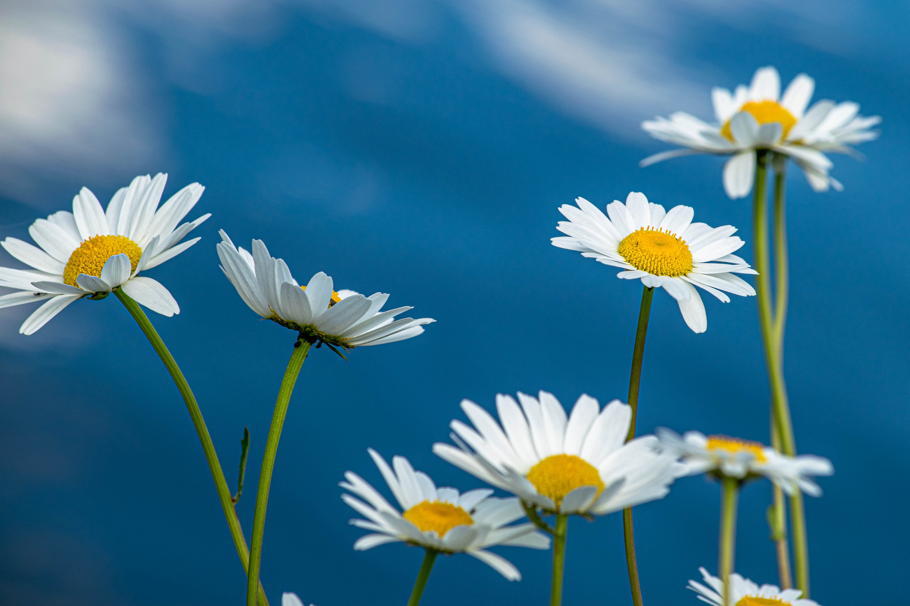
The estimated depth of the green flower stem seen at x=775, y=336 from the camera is twenty-four centimetres.
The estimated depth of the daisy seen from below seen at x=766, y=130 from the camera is twenty-four centimetres.
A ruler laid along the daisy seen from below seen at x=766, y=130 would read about six centimetres.
